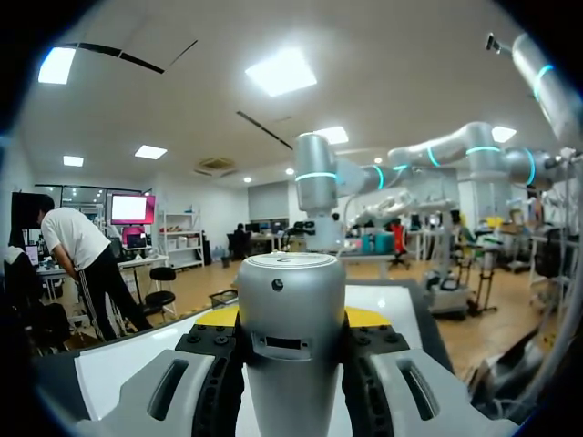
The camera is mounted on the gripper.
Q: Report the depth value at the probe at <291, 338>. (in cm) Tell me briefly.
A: The distance from the camera to the probe at <291, 338> is 6.8 centimetres.
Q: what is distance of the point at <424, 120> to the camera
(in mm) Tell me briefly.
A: From the viewpoint of this photo, the point at <424, 120> is 2295 millimetres away.
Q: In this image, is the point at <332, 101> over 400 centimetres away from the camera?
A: no
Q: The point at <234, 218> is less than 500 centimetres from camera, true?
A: no
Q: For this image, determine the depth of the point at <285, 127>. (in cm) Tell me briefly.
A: Relative to the camera, the point at <285, 127> sits at a depth of 287.6 centimetres.
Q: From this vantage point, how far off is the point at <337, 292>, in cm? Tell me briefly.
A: The depth of the point at <337, 292> is 7.7 centimetres.
